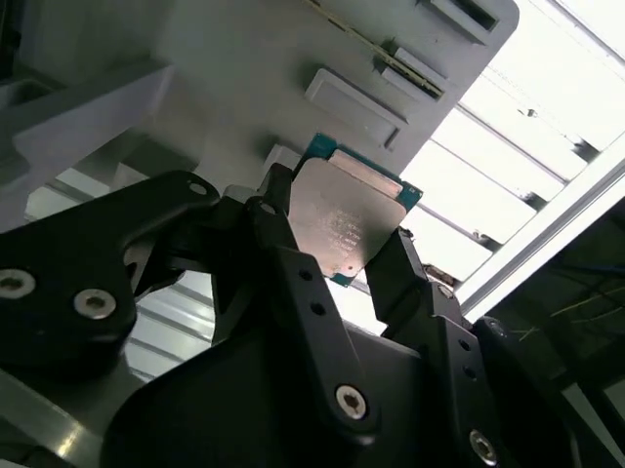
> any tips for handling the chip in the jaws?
Grip lightly by the edges, avoid static.
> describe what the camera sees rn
A black robotic gripper is holding a computer processor chip over a grey plastic surface with raised ridges and slots, with a bright white slatted area beside it.
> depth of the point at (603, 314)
1330 mm.
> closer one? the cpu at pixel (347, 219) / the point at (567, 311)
The cpu at pixel (347, 219).
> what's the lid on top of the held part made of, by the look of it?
It looks like metal.
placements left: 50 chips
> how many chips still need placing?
There are 50 chips left to place.
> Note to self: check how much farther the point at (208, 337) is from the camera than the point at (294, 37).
132 mm.
